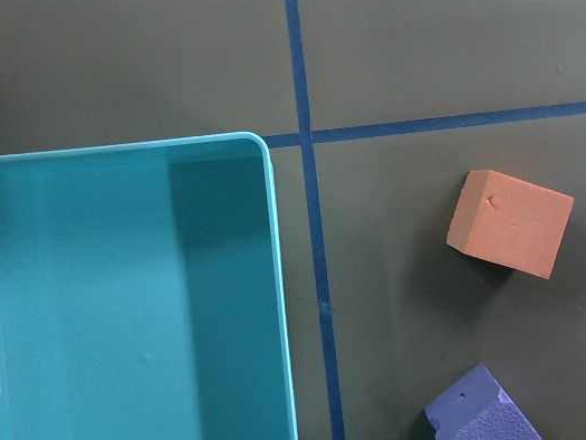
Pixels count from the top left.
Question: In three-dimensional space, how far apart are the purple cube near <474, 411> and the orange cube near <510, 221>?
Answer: roughly 13.7 centimeters

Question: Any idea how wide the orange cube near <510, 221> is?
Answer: 7.7 centimeters wide.

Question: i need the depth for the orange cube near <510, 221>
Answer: Approximately 35.6 centimeters.

